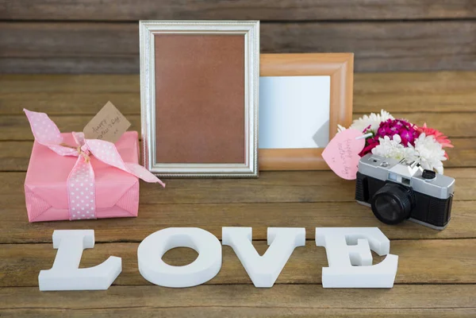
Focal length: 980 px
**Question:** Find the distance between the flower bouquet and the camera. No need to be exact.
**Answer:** ~1.18 m

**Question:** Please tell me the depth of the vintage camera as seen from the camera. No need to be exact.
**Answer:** ~1.12 m

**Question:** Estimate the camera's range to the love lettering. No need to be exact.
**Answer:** ~1.07 m

